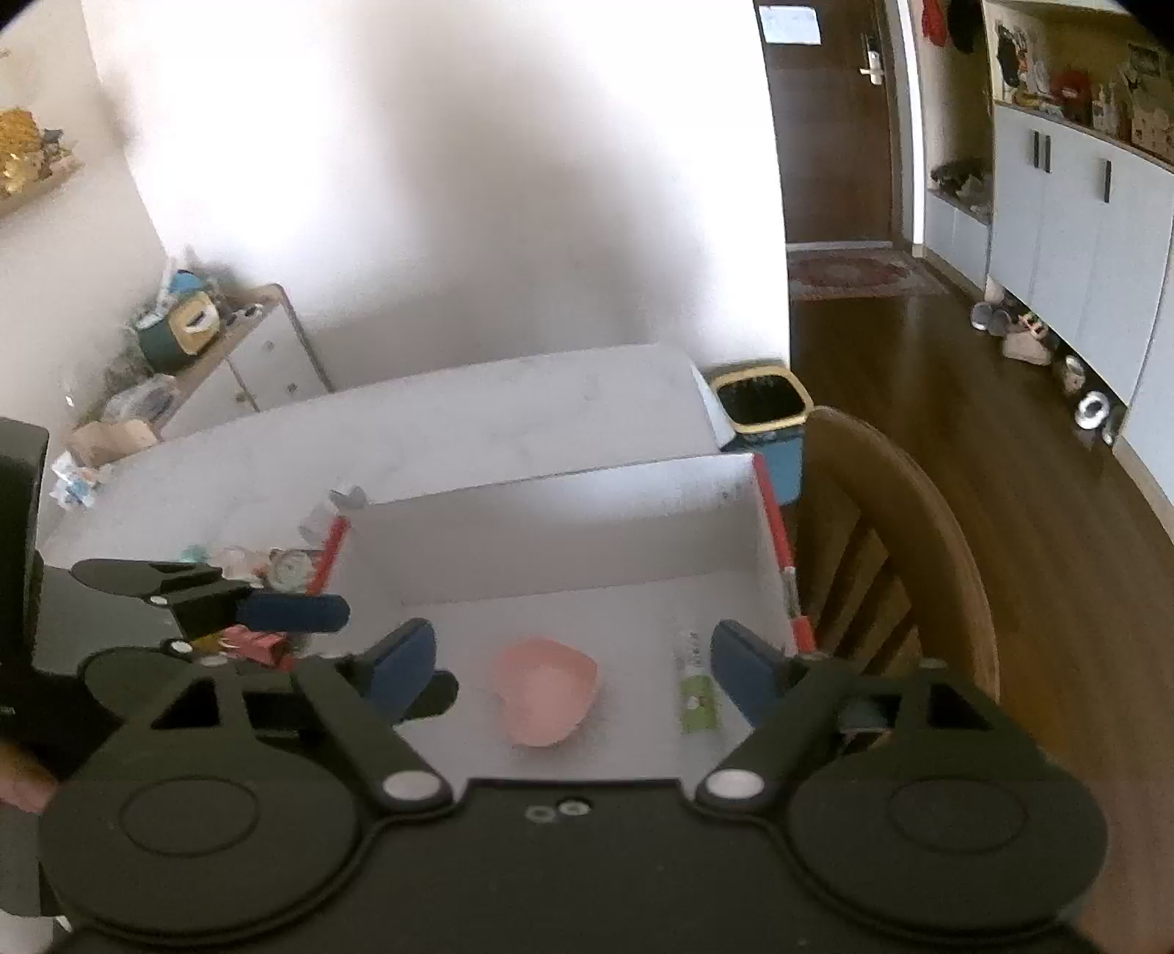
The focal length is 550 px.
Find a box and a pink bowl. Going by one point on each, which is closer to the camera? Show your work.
Box: pixel (621, 558), depth ≈ 35.2 cm
Pink bowl: pixel (548, 684), depth ≈ 30.9 cm
Depths: 30.9 < 35.2
Closer to the camera: pink bowl
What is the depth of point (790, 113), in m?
1.901
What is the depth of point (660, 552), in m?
0.348
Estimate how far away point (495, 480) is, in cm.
48.8
